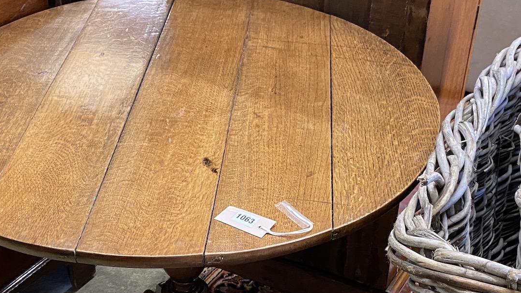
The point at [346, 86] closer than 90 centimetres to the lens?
no
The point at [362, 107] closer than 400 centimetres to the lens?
yes
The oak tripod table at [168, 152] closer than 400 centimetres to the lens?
yes
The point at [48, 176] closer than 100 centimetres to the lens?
no
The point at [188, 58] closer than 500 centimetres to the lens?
yes
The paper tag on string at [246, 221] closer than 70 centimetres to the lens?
no
